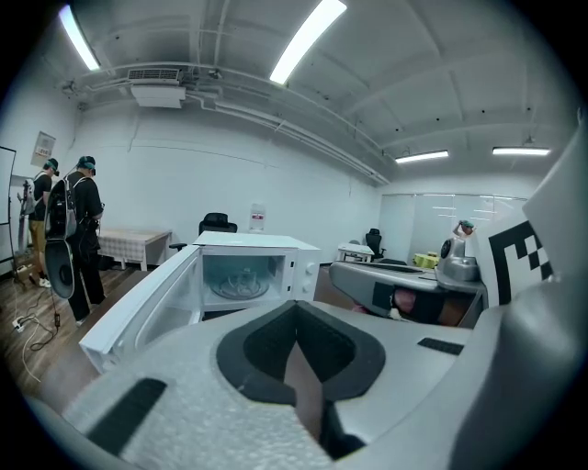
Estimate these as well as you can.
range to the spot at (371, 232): 13.5ft
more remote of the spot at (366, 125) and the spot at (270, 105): the spot at (366, 125)
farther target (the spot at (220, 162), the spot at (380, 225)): the spot at (380, 225)
